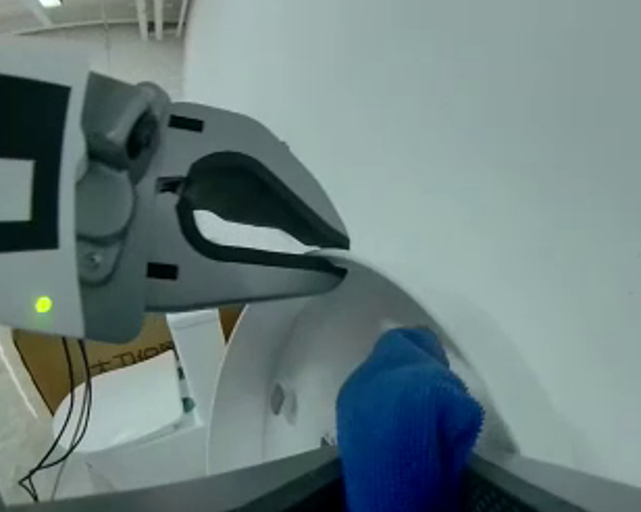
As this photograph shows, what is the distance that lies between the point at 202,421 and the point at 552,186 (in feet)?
3.26

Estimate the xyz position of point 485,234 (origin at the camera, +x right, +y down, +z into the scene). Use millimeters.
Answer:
(129, -20, 226)

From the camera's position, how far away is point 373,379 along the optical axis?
0.09m

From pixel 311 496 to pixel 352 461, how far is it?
0.01 metres

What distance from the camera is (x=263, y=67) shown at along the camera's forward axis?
2.306 ft

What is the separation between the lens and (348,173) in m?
0.41

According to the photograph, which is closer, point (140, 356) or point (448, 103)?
point (448, 103)

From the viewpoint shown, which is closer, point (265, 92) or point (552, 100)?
point (552, 100)

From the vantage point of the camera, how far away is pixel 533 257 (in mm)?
188

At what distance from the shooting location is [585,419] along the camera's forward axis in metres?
0.15

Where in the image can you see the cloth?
(400, 481)

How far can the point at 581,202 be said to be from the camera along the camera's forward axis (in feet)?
0.50

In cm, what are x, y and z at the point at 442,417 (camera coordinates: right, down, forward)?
(3.2, 4.5, 7.5)

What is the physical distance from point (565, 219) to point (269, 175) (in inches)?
7.18

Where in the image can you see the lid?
(275, 379)

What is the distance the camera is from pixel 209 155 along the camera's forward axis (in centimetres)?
15.2

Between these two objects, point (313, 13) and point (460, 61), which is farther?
point (313, 13)

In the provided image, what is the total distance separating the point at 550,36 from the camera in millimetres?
156

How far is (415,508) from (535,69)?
0.842ft
